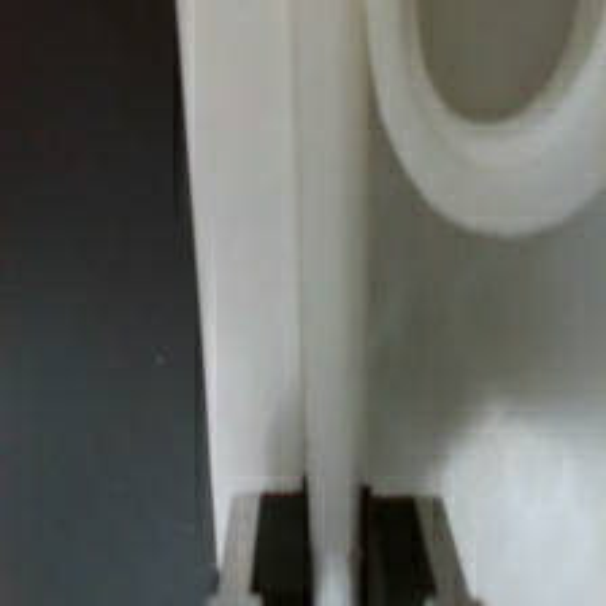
How far is point x=147, y=28 from where the picture was taken?
approx. 10.6 cm
Depth estimate for point x=166, y=361, please.
approx. 12.4 cm
Which is closer to where the photo was taken from, point x=93, y=461 or point x=152, y=196?
point x=152, y=196
